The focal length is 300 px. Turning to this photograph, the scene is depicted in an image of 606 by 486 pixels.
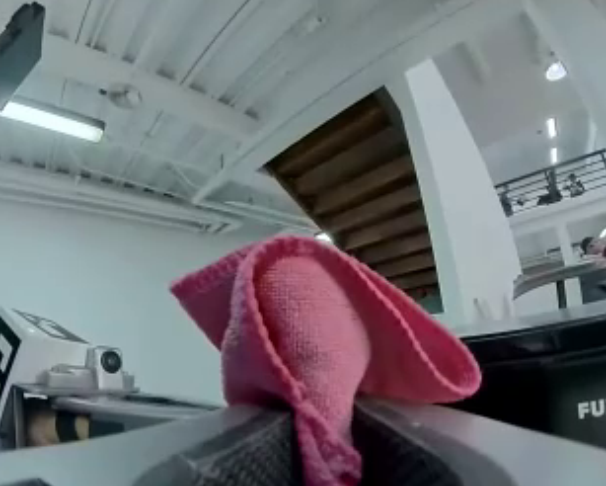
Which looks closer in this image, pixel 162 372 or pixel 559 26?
pixel 559 26

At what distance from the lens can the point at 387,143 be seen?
7.241ft

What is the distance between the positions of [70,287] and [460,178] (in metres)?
3.42

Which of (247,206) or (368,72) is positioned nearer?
(368,72)

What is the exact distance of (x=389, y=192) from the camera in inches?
103.33

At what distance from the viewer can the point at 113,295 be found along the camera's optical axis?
2681mm

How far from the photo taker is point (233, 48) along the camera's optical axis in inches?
66.10

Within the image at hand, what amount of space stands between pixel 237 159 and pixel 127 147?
0.95 metres

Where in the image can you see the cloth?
(320, 324)

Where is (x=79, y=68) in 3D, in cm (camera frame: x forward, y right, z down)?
(142.9, -134.9, -104.2)

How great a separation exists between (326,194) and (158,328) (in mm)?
2213

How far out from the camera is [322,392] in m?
0.09

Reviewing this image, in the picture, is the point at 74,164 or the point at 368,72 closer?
the point at 368,72

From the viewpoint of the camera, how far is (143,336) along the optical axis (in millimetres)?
2776

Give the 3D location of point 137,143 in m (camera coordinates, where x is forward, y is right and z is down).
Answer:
(2.372, -1.442, -0.862)

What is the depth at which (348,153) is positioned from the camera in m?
2.47

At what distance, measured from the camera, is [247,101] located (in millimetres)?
2148

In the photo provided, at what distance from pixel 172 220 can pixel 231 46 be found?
6.894ft
